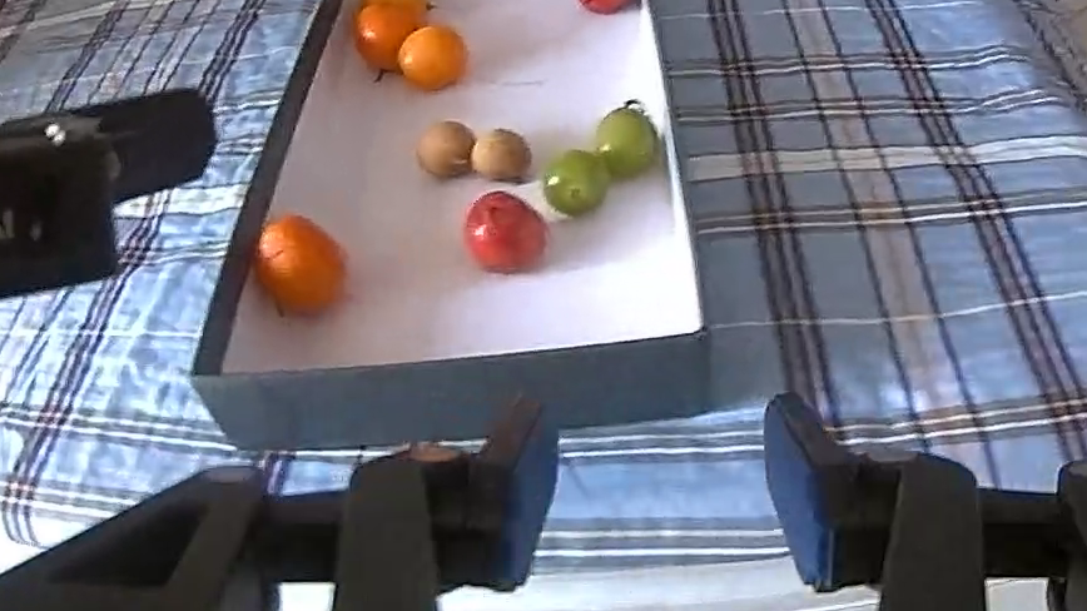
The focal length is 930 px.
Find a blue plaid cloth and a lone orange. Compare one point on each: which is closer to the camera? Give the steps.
Blue plaid cloth: at (896, 172), depth ≈ 39.0 cm
Lone orange: at (297, 266), depth ≈ 32.8 cm
Compare the depths: 32.8 < 39.0
Answer: lone orange
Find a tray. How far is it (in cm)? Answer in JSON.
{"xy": [457, 391], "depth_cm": 28.5}
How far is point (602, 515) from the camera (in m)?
0.277
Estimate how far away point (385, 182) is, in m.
0.410
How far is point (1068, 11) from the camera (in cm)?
89.3
